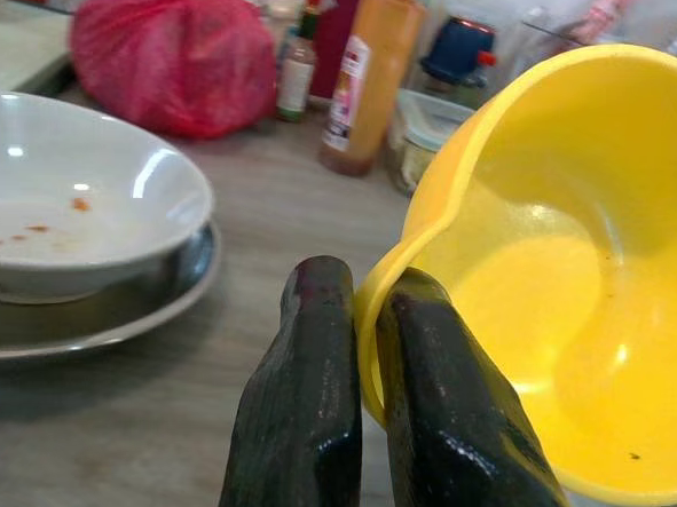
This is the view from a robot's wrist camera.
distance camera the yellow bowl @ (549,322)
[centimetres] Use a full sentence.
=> Measured from the camera, the yellow bowl @ (549,322) is 15.7 cm away.
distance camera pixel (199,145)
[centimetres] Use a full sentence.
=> Measured from the camera, pixel (199,145) is 40.3 cm away.
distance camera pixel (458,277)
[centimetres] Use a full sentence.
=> Measured from the camera, pixel (458,277) is 14.8 cm away.
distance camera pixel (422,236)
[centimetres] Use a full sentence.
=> Measured from the camera, pixel (422,236) is 8.7 cm away.
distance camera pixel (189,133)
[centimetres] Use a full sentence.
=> Measured from the camera, pixel (189,133) is 38.8 cm away.
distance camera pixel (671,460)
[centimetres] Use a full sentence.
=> Measured from the camera, pixel (671,460) is 12.0 cm away.
